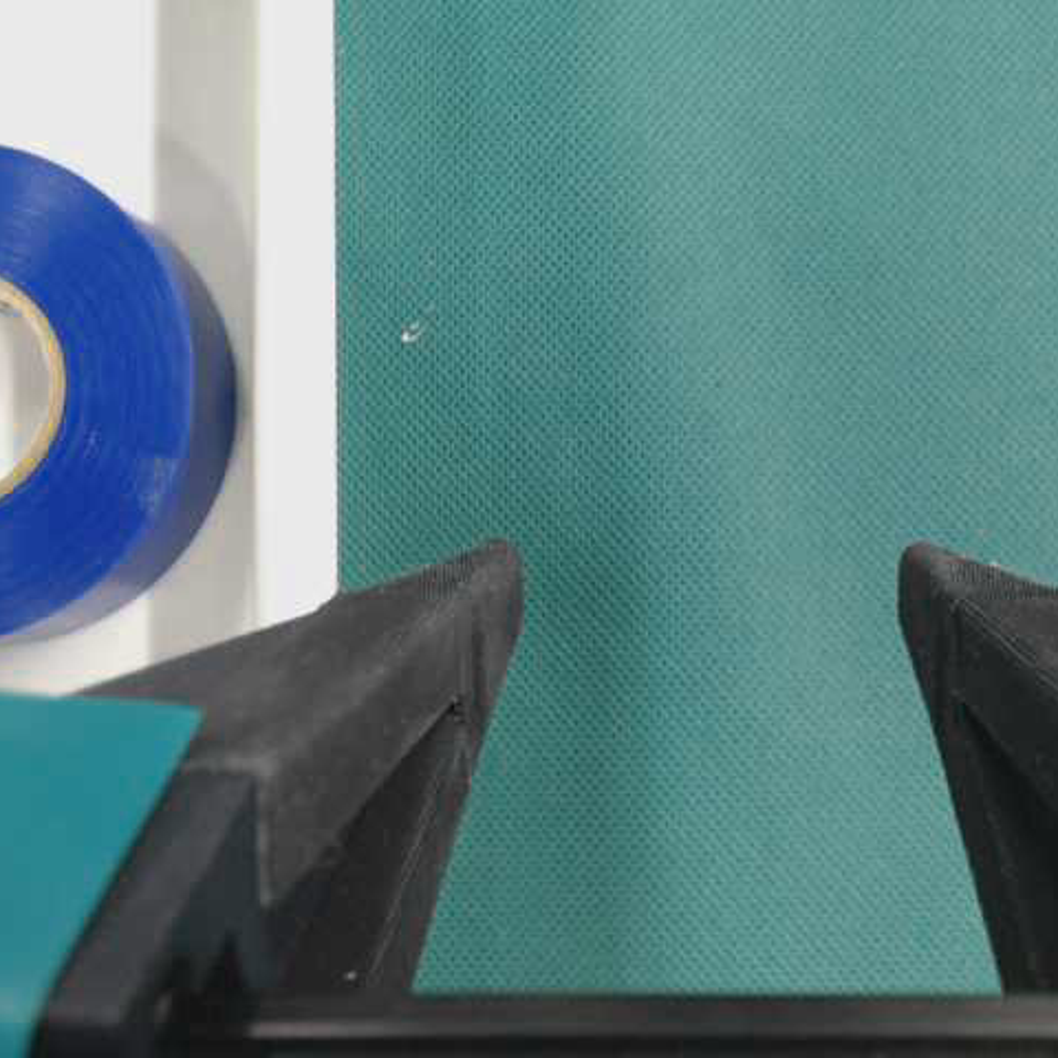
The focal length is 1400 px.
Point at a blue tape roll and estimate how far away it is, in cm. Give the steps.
Pixel: (113, 494)
Endpoints: (106, 197), (106, 611)
Apparent size = 611 - 197 = 414 px
True size ~ 6.2 cm
Depth = focal length * true size / apparent size = 1400 * 6.2 / 414 = 21.0 cm
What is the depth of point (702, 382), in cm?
22.1
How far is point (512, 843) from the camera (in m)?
0.216
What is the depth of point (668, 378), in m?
0.222
